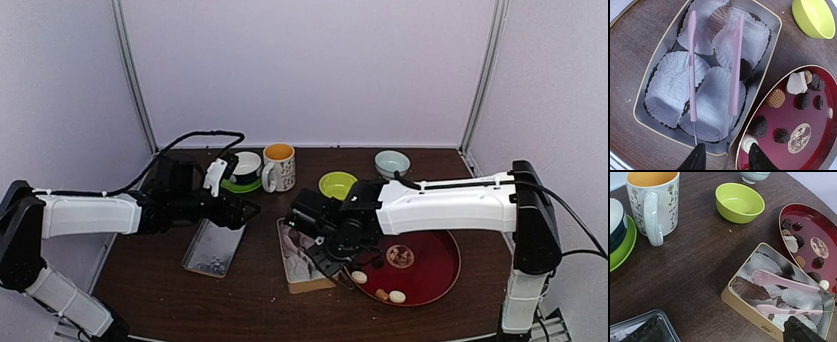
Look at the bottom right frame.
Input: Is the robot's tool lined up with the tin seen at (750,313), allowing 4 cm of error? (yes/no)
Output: no
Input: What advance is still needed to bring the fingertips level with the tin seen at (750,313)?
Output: 3.4 in
